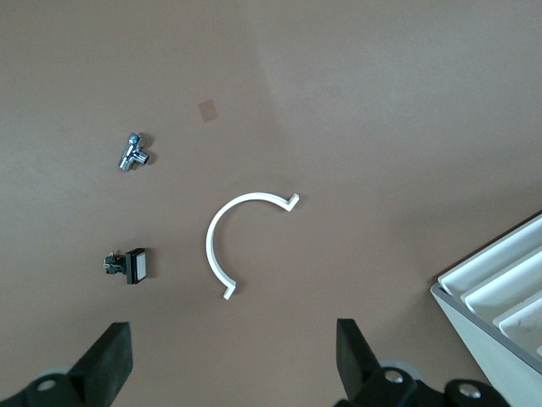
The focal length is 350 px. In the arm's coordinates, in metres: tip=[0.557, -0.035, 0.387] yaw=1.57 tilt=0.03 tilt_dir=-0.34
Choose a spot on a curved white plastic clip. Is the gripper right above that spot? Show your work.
Curved white plastic clip: at (256, 196)
Spot straight below the gripper: (253, 206)
Error right in the picture ≈ 0.004 m
Error up in the picture ≈ 0.018 m
Picture right, in the arm's axes = (cos(yaw), sin(yaw)) = (cos(1.57), sin(1.57)) = (0.001, 1.000)
Picture up, in the arm's axes = (-sin(yaw), cos(yaw)) = (-1.000, 0.001)
Move = error right · picture right + error up · picture up = 0.004 · (0.001, 1.000) + 0.018 · (-1.000, 0.001) = (-0.018, 0.004) m
New position = tip + move = (0.557, -0.035) + (-0.018, 0.004) = (0.539, -0.031) m
Length of the move = √((-0.018)² + 0.004²) = 0.018 m
Lined up (within 0.02 m)? 0.018 < 0.02, so yes
